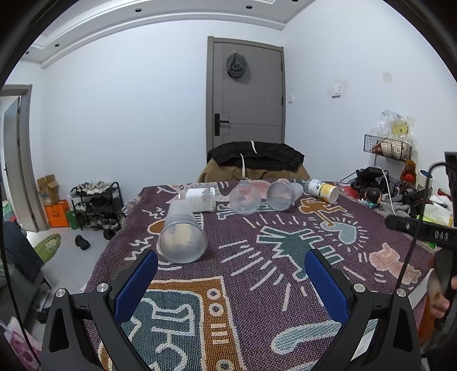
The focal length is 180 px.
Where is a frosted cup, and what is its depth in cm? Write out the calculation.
Pixel: (183, 242)
Opposite edges: (163, 226), (207, 241)
Size in the image = sqrt((207 - 163)^2 + (241 - 226)^2) = 46 px
Real size: about 8.0 cm
Distance from the camera = focal length * real size / size in the image = 180 * 8.0 / 46 = 31.3 cm
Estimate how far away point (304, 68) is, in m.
1.24
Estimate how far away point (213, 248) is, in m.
0.35
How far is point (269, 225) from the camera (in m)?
0.43
